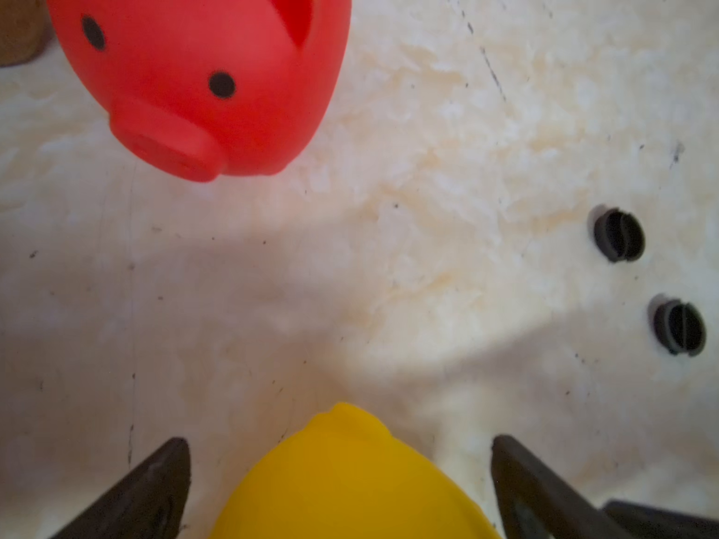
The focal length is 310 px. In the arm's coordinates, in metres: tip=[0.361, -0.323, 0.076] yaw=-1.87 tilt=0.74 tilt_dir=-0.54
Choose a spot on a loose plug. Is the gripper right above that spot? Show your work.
Loose plug: at (619, 235)
Spot straight below the gripper: (310, 416)
Offset right in the picture ≈ 0.205 m
Offset up in the picture ≈ 0.101 m
Picture right, in the arm's axes = (cos(yaw), sin(yaw)) = (cos(-1.87), sin(-1.87)) = (-0.295, -0.956)
Picture up, in the arm's axes = (-sin(yaw), cos(yaw)) = (0.956, -0.295)
Move = offset right * picture right + offset up * picture up = 0.205 * (-0.295, -0.956) + 0.101 * (0.956, -0.295) = (0.036, -0.226) m
Goal = tip + move = (0.361, -0.323) + (0.036, -0.226) = (0.397, -0.549) m
Distance to move = sqrt(0.036^2 + (-0.226)^2) = 0.229 m
Lined up (within 0.02 m)? 0.229 >= 0.02, so no
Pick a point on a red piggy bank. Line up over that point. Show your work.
Red piggy bank: at (197, 77)
Spot straight below the gripper: (310, 416)
Offset right in the picture ≈ -0.046 m
Offset up in the picture ≈ 0.103 m
Picture right, in the arm's axes = (cos(yaw), sin(yaw)) = (cos(-1.87), sin(-1.87)) = (-0.295, -0.956)
Picture up, in the arm's axes = (-sin(yaw), cos(yaw)) = (0.956, -0.295)
Move = offset right * picture right + offset up * picture up = -0.046 * (-0.295, -0.956) + 0.103 * (0.956, -0.295) = (0.112, 0.014) m
Goal = tip + move = (0.361, -0.323) + (0.112, 0.014) = (0.473, -0.309) m
Distance to move = sqrt(0.112^2 + 0.014^2) = 0.113 m
Lined up to begin with (within 0.02 m)? 0.113 >= 0.02, so no
